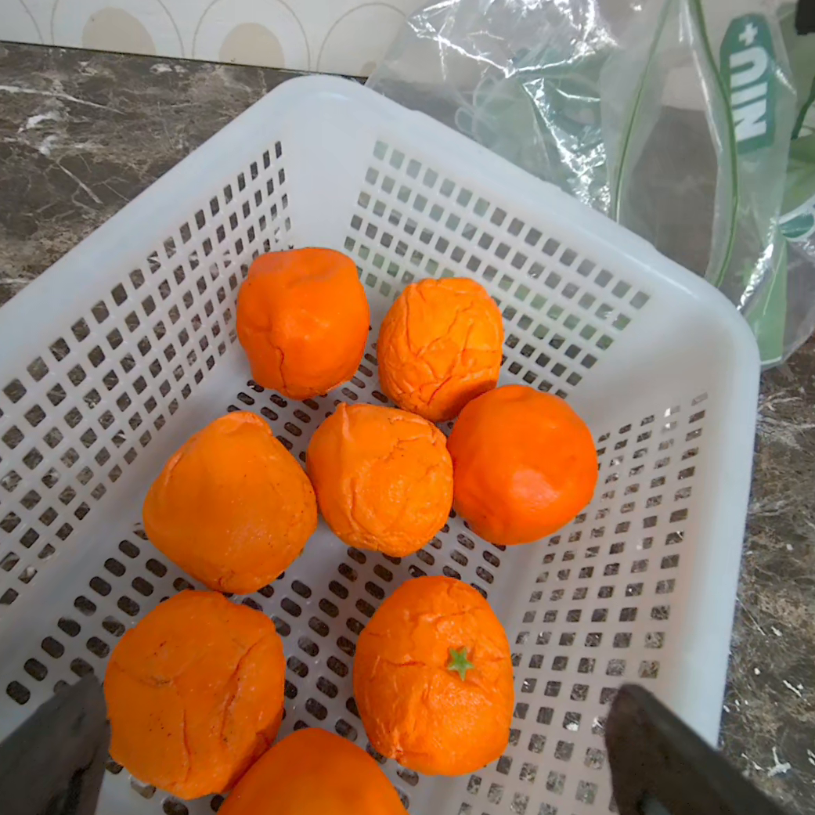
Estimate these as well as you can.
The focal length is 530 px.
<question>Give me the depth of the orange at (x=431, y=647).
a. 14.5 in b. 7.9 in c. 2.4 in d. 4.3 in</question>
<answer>b. 7.9 in</answer>
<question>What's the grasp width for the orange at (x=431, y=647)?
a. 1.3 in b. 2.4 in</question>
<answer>b. 2.4 in</answer>
